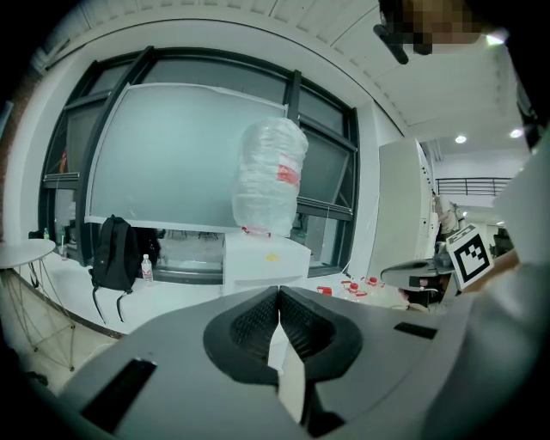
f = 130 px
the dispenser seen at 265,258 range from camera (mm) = 387
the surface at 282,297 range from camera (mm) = 99
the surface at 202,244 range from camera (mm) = 964
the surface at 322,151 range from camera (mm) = 1256
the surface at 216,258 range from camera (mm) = 1015
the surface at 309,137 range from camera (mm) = 1164
